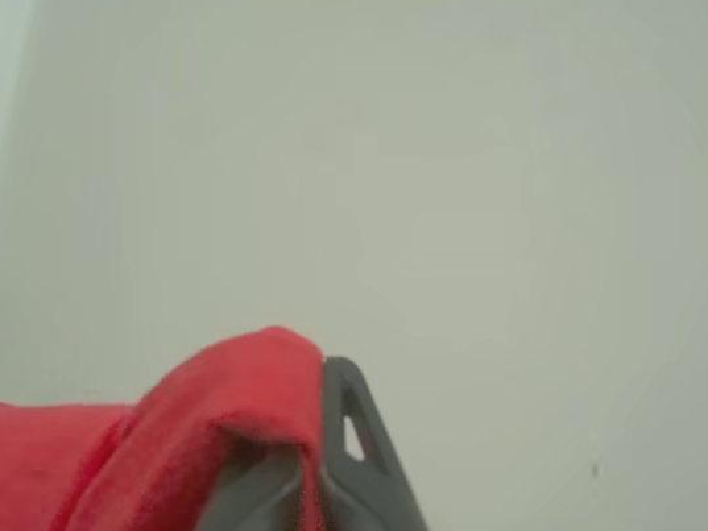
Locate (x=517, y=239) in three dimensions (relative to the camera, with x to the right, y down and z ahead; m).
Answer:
(0.107, -0.016, 0.434)

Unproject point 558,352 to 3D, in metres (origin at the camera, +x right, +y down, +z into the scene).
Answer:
(0.131, 0.056, 0.416)

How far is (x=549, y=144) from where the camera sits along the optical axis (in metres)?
0.427

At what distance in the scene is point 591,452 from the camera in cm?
39.7

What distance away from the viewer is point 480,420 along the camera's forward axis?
437 mm

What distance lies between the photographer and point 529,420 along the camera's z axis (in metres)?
0.420

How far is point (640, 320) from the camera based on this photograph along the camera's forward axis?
391mm

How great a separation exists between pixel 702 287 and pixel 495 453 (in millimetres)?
163

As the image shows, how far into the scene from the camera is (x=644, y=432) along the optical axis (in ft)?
1.250

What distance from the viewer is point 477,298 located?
443mm

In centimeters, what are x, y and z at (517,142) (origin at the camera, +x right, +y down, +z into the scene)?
(10.5, -7.8, 43.8)

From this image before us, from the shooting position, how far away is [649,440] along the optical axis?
37.9 cm

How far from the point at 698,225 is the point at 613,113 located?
0.083 meters

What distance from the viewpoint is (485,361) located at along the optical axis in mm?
438
